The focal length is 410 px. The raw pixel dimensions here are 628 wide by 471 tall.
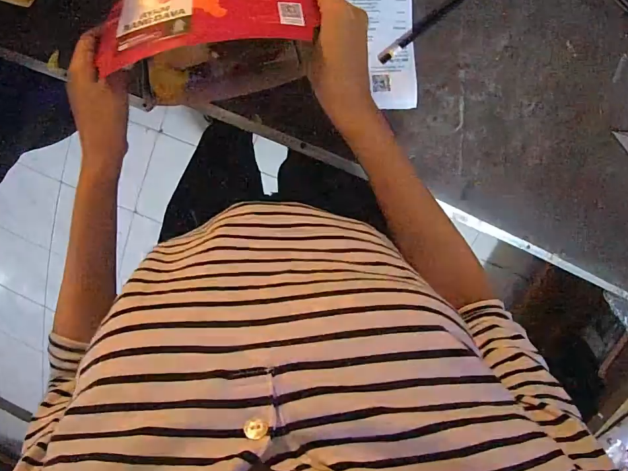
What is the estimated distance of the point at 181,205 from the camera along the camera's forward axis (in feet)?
1.809

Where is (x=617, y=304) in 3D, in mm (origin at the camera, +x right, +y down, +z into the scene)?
(779, 195, 823)

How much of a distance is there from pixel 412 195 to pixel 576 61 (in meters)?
0.367

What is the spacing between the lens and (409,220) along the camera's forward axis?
0.330 m

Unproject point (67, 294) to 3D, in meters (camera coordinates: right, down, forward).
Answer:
(-0.206, 0.054, 0.295)

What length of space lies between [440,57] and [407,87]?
0.056 m

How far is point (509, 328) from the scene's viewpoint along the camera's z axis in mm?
294

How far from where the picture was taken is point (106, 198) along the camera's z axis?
0.303m

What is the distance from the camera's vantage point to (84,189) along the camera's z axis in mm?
282

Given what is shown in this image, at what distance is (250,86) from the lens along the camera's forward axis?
385 mm

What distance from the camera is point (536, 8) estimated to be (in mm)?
404

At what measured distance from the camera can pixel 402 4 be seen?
15.32 inches

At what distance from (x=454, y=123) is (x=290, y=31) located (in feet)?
0.880

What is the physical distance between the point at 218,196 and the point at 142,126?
72.7 cm

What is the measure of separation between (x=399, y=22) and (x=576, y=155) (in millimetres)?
333

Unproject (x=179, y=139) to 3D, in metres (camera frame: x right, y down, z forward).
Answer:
(-0.412, -0.291, 1.174)

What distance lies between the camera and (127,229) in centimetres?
131.6
